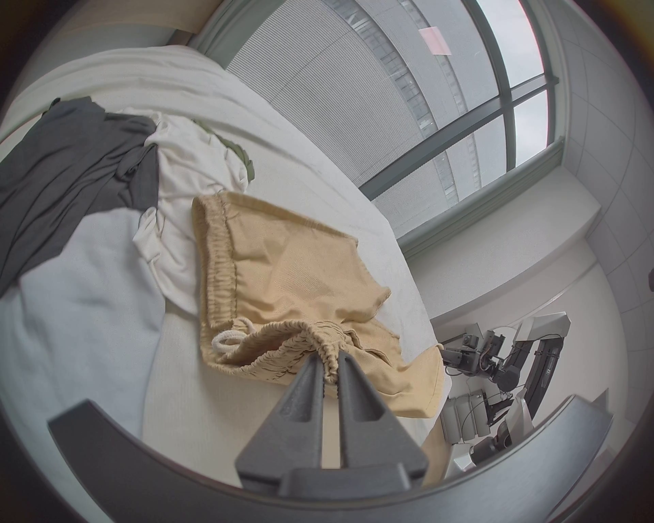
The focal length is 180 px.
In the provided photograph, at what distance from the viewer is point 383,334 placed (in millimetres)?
405

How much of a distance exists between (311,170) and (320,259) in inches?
16.95

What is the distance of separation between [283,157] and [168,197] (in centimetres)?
41.8

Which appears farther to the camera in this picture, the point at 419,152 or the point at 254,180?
the point at 419,152

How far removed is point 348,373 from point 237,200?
0.228m

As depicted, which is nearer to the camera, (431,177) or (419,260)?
(431,177)

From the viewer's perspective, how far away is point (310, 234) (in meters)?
0.368

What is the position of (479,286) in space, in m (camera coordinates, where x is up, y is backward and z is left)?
(-0.255, -1.452, -1.575)

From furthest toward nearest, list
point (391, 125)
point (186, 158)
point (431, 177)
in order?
point (431, 177) > point (391, 125) > point (186, 158)

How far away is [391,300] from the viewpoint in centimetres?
59.5

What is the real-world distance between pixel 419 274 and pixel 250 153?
2.037 m

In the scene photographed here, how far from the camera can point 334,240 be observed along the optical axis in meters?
0.442

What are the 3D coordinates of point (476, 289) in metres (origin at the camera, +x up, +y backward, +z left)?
(-0.284, -1.469, -1.542)

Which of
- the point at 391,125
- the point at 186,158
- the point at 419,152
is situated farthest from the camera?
the point at 419,152

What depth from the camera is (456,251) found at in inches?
67.02

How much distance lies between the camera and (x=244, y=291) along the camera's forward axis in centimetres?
16.8

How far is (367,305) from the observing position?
0.359 meters

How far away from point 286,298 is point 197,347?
0.119m

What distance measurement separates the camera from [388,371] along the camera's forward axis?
0.337ft

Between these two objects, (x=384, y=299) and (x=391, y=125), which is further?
(x=391, y=125)

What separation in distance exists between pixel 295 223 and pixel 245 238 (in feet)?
0.515

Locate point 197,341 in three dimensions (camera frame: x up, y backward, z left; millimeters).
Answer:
(-78, -139, 126)

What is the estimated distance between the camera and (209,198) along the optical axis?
0.528ft
